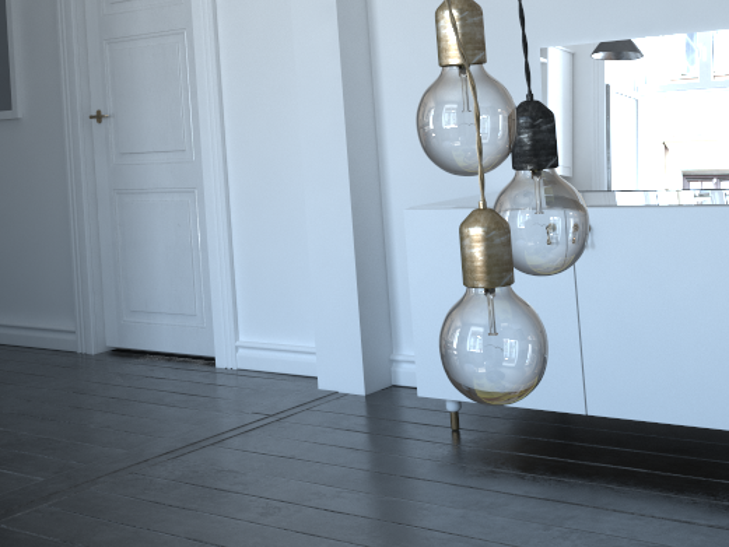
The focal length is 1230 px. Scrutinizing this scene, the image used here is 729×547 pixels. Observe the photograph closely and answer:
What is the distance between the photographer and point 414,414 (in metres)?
4.46

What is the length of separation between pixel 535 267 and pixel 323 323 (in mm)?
3918

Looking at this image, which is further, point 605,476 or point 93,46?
point 93,46

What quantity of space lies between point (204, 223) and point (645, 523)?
278cm

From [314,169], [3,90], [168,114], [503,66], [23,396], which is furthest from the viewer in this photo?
[3,90]

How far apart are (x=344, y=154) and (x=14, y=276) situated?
2393mm

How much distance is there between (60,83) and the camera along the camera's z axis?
5840 mm

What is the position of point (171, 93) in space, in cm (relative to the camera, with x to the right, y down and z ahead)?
(-88, -81, 552)

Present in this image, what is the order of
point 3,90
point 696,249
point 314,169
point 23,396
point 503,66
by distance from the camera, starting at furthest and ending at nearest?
1. point 3,90
2. point 23,396
3. point 314,169
4. point 503,66
5. point 696,249

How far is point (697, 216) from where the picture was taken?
11.6 ft

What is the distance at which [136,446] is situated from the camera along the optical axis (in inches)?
167

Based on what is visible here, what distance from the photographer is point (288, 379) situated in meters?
5.14

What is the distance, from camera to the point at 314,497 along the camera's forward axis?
360cm

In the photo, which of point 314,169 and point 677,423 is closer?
point 677,423

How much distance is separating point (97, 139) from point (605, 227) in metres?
2.97

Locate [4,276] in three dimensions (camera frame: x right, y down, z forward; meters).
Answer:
(-1.85, 0.02, 6.33)

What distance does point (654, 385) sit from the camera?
3690mm

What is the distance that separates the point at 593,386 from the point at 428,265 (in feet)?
2.12

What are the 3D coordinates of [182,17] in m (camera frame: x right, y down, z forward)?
(-0.82, -1.14, 5.42)

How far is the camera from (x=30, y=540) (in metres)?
3.37

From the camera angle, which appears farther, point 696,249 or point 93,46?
point 93,46

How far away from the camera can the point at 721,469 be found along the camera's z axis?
3.65 metres

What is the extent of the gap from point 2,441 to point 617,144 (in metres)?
2.36
